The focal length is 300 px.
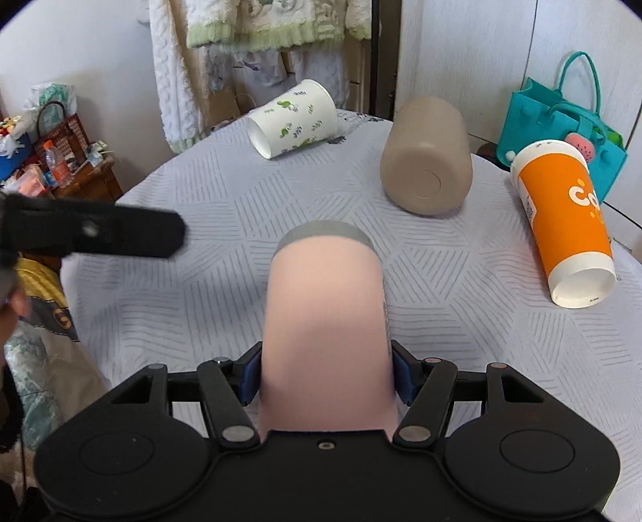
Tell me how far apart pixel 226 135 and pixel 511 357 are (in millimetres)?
374

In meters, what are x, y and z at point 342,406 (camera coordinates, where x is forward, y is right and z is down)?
(0.096, 0.006, 0.043)

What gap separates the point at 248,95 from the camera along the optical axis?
3.838 ft

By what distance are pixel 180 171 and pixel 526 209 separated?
349 mm

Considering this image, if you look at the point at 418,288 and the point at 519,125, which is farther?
the point at 519,125

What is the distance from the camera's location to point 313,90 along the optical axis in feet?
0.84

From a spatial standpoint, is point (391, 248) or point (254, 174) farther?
point (254, 174)

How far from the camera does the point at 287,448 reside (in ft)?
0.18

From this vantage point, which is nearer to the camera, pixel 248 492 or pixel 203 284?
pixel 248 492

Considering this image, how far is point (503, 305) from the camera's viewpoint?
0.594ft

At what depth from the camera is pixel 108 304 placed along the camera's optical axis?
186mm

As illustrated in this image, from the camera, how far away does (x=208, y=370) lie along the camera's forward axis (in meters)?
0.09

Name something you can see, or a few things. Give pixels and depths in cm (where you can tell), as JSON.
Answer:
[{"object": "orange paper cup", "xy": [562, 224], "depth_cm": 16.6}, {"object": "teal bag", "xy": [562, 120]}, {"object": "pink cup", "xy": [325, 321], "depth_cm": 10.9}, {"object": "white floral cup", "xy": [295, 119], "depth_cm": 25.8}, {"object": "beige cup", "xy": [427, 157], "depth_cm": 18.8}, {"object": "table", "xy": [200, 224], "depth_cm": 23.3}]

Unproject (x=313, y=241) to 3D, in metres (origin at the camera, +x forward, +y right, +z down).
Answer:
(0.129, -0.005, -0.017)

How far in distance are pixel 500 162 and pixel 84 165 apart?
1.24 metres

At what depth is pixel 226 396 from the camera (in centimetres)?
7.4

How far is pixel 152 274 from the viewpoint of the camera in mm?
202

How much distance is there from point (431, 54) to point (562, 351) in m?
0.79
